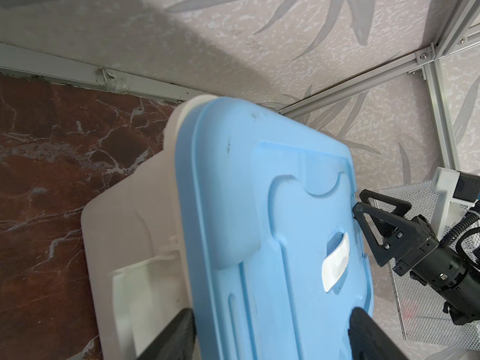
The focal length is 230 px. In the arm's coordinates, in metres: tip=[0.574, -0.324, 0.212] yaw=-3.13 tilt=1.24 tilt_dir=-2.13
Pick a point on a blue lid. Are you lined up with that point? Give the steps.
Blue lid: pixel (268, 188)
Going straight down, the gripper lands at: (250, 321)
Gap right in the picture ≈ 0.008 m
Gap up in the picture ≈ 0.062 m
Picture right, in the arm's axes = (cos(yaw), sin(yaw)) = (cos(-3.13), sin(-3.13)) = (-1.000, -0.012)
Picture up, in the arm's axes = (-sin(yaw), cos(yaw)) = (0.012, -1.000)
Move = gap right × picture right + gap up × picture up = 0.008 × (-1.000, -0.012) + 0.062 × (0.012, -1.000) = (-0.007, -0.062) m
New position = tip + move = (0.574, -0.324) + (-0.007, -0.062) = (0.567, -0.386) m
Length of the move = √((-0.007)² + (-0.062)²) = 0.062 m
Lined up (within 0.02 m)? 0.062 ≥ 0.02, so no
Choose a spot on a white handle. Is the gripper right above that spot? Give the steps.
White handle: pixel (335, 262)
Going straight down, the gripper lands at: (250, 321)
Gap right in the picture ≈ 0.130 m
Gap up in the picture ≈ 0.041 m
Picture right, in the arm's axes = (cos(yaw), sin(yaw)) = (cos(-3.13), sin(-3.13)) = (-1.000, -0.012)
Picture up, in the arm's axes = (-sin(yaw), cos(yaw)) = (0.012, -1.000)
Move = gap right × picture right + gap up × picture up = 0.130 × (-1.000, -0.012) + 0.041 × (0.012, -1.000) = (-0.130, -0.043) m
New position = tip + move = (0.574, -0.324) + (-0.130, -0.043) = (0.444, -0.367) m
Length of the move = √((-0.130)² + (-0.043)²) = 0.137 m
Lined up (within 0.02 m)? 0.137 ≥ 0.02, so no
